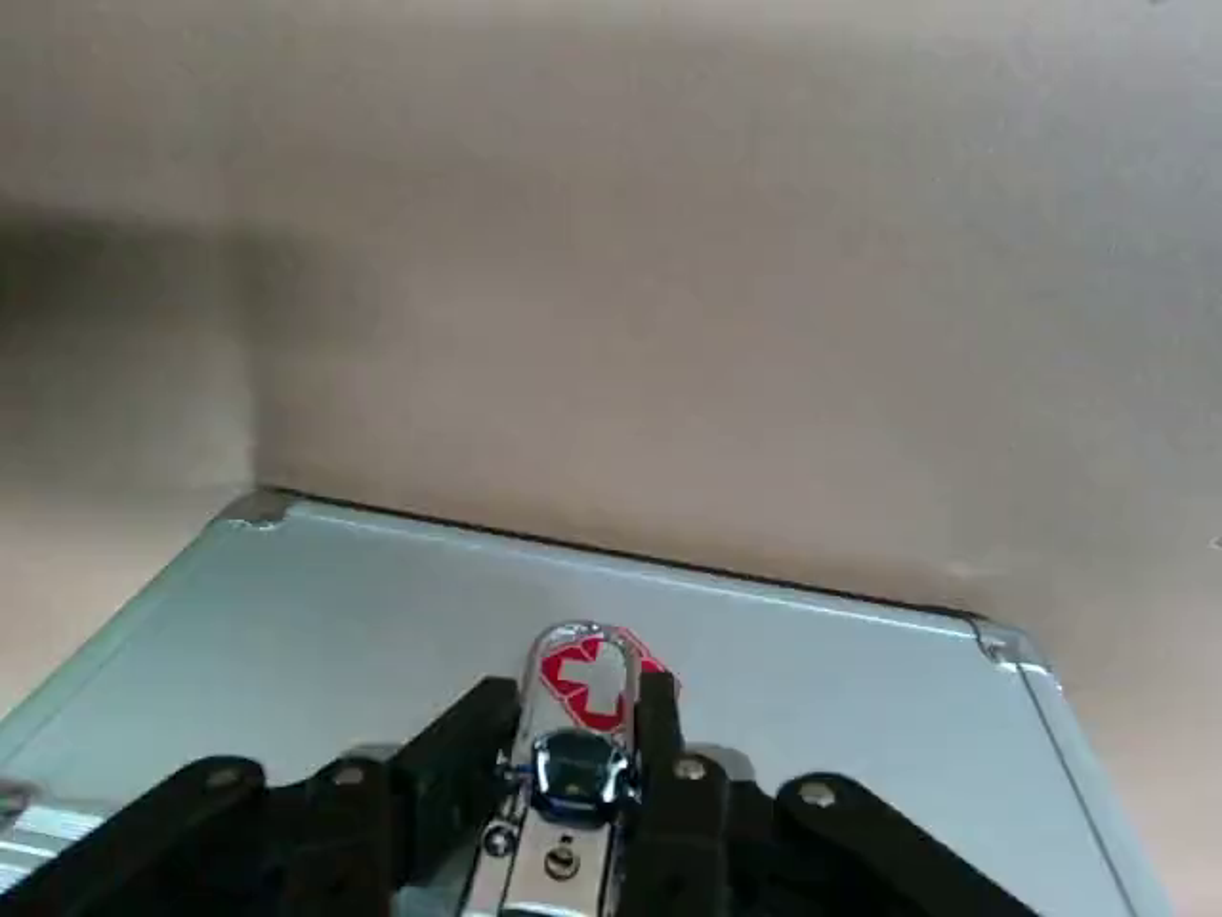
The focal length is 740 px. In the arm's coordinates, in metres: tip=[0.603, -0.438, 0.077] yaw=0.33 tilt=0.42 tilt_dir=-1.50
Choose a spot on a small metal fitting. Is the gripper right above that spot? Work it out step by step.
Small metal fitting: pixel (575, 736)
Where the gripper would land: (575, 709)
Gap right in the picture ≈ 0.003 m
Gap up in the picture ≈ 0.009 m (measured in the arm's xy plane; from this camera angle, the point appears below the landing spot)
Picture right, in the arm's axes = (cos(yaw), sin(yaw)) = (cos(0.33), sin(0.33)) = (0.946, 0.324)
Picture up, in the arm's axes = (-sin(yaw), cos(yaw)) = (-0.324, 0.946)
Move = gap right * picture right + gap up * picture up = 0.003 * (0.946, 0.324) + 0.009 * (-0.324, 0.946) = (0.000, 0.009) m
Target = tip + move = (0.603, -0.438) + (0.000, 0.009) = (0.603, -0.429) m
Length of the move = sqrt(0.000^2 + 0.009^2) = 0.009 m
Lined up (within 0.02 m)? 0.009 < 0.02, so yes
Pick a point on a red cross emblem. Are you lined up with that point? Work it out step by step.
Red cross emblem: pixel (587, 679)
Where the gripper would land: (575, 709)
Gap right in the picture ≈ 0.000 m
Gap up in the picture ≈ -0.006 m (measured in the arm's xy plane; from this camera angle, the point appears above the landing spot)
Picture right, in the arm's axes = (cos(yaw), sin(yaw)) = (cos(0.33), sin(0.33)) = (0.946, 0.324)
Picture up, in the arm's axes = (-sin(yaw), cos(yaw)) = (-0.324, 0.946)
Move = gap right * picture right + gap up * picture up = 0.000 * (0.946, 0.324) + (-0.006) * (-0.324, 0.946) = (0.002, -0.006) m
Target = tip + move = (0.603, -0.438) + (0.002, -0.006) = (0.605, -0.444) m
Length of the move = sqrt(0.002^2 + (-0.006)^2) = 0.006 m
Lined up (within 0.02 m)? 0.006 < 0.02, so yes
